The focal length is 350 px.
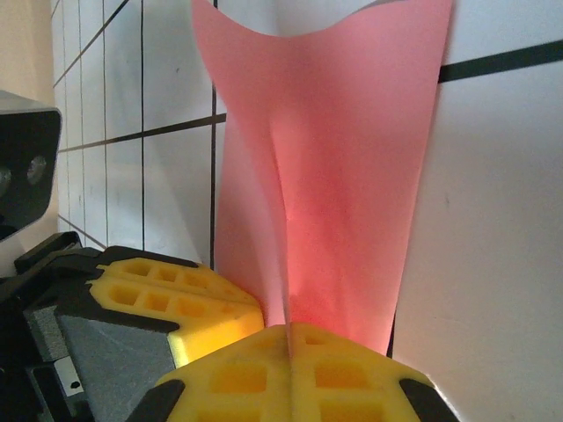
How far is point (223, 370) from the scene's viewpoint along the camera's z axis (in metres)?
0.070

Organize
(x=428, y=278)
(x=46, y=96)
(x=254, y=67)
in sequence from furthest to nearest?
(x=46, y=96) > (x=254, y=67) > (x=428, y=278)

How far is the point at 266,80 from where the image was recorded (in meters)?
0.127

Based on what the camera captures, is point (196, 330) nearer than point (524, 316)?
No

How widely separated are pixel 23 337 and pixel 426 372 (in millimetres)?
123

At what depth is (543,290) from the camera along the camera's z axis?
2.73 inches

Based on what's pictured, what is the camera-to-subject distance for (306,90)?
113 mm

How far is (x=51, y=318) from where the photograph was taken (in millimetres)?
111

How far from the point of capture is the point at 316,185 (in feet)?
0.368

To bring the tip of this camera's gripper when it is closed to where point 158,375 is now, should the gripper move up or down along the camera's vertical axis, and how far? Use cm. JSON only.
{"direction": "down", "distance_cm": 1.8}

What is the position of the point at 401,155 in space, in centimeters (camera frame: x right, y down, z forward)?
(3.2, -1.6, 9.1)

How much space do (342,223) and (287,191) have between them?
0.026 m

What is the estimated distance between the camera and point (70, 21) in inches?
16.34

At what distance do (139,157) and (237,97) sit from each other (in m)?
0.135

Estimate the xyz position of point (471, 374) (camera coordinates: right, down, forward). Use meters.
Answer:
(0.045, 0.037, 0.080)

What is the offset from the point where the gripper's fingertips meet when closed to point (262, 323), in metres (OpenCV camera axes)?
(-0.009, 0.009, 0.044)

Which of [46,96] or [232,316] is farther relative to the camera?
[46,96]

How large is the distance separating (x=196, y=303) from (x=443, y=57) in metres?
0.109

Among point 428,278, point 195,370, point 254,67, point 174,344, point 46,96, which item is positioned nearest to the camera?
point 195,370

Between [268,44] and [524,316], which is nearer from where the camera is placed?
[524,316]

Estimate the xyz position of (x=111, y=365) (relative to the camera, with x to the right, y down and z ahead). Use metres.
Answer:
(-0.055, 0.048, 0.111)

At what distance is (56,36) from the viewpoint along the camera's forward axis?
496 millimetres

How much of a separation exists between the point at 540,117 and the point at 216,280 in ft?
0.395

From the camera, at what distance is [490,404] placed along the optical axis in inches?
3.06

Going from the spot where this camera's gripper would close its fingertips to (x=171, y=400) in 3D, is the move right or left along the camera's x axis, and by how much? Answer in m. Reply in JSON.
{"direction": "left", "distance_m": 0.021}

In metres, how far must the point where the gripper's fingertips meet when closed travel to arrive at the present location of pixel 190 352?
0.038

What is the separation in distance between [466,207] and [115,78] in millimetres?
294
